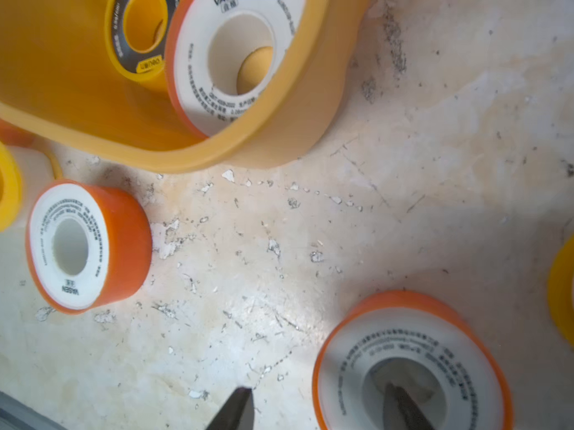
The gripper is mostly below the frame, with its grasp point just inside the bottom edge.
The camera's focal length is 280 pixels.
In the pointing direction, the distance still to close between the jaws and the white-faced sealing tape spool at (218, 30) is 83 millimetres.
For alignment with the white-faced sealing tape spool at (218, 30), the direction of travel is left.
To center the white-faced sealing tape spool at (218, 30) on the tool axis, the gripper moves 40 millimetres to the left and 111 millimetres up.
